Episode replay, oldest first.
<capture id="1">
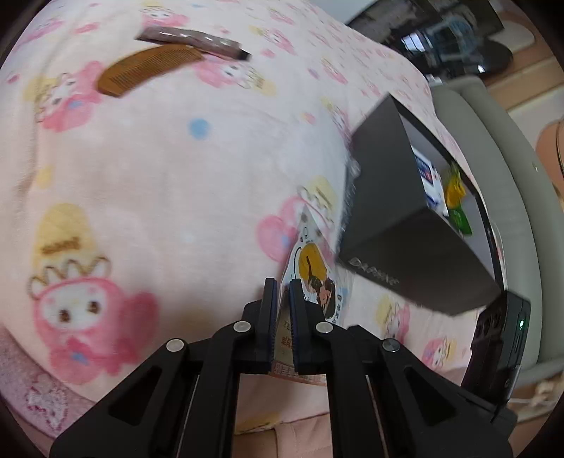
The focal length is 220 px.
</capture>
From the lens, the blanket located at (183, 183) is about 12.4 cm away.
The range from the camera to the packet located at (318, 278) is 17.1 cm.
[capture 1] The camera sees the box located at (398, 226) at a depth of 14.7 cm.
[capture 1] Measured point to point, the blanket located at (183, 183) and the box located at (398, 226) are 15.4 cm apart.
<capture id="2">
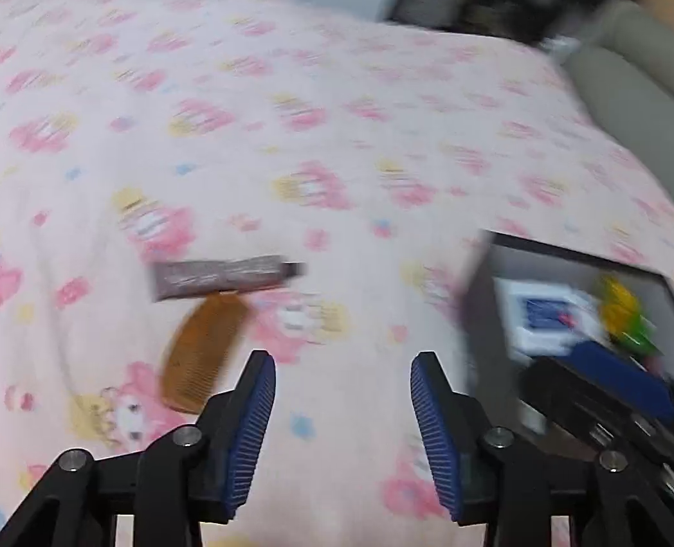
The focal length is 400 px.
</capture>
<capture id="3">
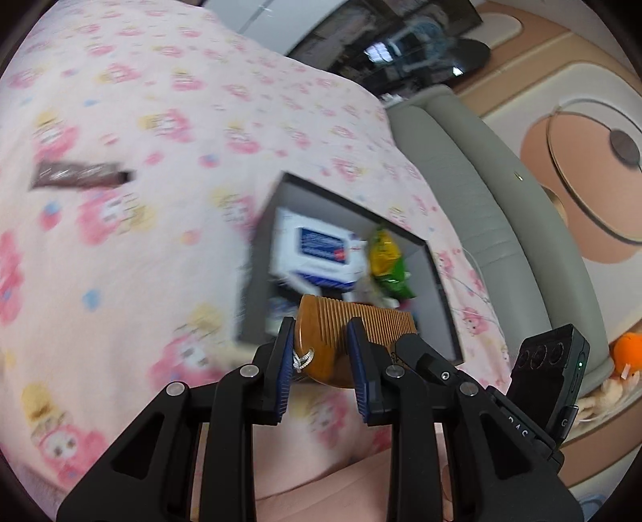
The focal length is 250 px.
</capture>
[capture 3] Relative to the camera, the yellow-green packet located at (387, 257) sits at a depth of 35.8 cm.
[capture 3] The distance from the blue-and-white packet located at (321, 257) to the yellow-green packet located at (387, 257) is 10.6 cm.
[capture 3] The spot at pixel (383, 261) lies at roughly 36.1 cm from the camera.
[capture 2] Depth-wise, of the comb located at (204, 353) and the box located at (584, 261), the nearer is the comb.
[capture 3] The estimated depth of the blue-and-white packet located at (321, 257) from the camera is 32.0 cm.
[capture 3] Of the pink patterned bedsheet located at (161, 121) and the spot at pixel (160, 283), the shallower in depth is the spot at pixel (160, 283).
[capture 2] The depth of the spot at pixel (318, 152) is 52.8 cm.
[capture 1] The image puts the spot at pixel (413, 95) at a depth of 64.6 cm.
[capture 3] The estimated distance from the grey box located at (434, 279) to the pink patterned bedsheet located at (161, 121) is 52.9 cm.
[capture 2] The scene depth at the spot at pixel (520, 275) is 42.8 cm.
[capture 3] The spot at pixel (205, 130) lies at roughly 34.6 cm from the camera.
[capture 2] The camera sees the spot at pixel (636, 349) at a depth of 37.6 cm.
